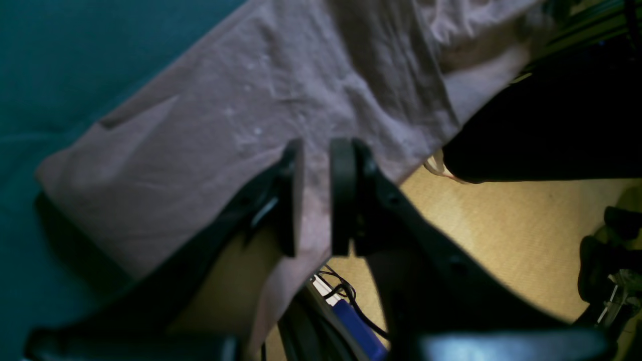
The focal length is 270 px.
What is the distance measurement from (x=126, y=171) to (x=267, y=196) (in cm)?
9.5

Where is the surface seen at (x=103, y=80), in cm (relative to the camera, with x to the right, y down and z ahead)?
(-12.8, -5.9, 15.5)

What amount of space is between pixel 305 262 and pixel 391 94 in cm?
12.5

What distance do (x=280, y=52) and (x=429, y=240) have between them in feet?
0.48

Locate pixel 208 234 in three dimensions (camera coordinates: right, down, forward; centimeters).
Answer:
(-3.0, 1.3, 7.0)

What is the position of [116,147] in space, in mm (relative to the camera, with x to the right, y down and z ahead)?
(-106, -18, 136)

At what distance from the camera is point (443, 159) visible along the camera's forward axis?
3.621ft

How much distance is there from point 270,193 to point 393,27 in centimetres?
15.1

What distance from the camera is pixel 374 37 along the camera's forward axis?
0.18 metres

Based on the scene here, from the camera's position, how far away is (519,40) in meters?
0.22

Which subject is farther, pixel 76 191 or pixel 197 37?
pixel 197 37

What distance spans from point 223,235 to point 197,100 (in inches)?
4.39

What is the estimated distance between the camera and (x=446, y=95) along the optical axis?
18.6cm

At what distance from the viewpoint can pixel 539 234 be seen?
4.251 feet

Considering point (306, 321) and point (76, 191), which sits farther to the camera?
point (306, 321)

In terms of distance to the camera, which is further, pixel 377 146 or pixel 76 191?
pixel 377 146

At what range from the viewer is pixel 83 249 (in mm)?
151

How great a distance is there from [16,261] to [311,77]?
7.65 inches

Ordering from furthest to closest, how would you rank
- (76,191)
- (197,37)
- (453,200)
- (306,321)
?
(453,200)
(306,321)
(197,37)
(76,191)

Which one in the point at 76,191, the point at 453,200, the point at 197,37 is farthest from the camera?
the point at 453,200

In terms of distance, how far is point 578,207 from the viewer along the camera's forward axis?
1369 mm

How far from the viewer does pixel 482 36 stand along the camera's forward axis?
0.657 ft

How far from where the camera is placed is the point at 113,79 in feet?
0.51
